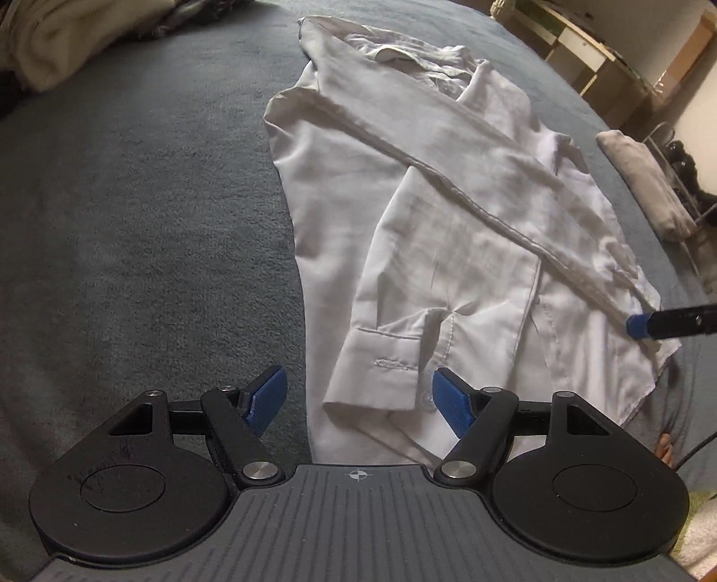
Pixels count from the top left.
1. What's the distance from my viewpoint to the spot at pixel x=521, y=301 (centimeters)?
The spot at pixel x=521, y=301 sits about 23.3cm away.
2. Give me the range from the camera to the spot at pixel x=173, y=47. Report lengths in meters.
About 0.273m.
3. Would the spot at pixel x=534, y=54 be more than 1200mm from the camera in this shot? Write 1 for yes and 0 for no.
0
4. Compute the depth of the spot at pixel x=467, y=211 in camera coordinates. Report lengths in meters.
About 0.260m from the camera.
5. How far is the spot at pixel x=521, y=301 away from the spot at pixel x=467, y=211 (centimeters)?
My estimate is 8.5cm.
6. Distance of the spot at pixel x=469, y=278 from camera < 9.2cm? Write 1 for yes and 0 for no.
0
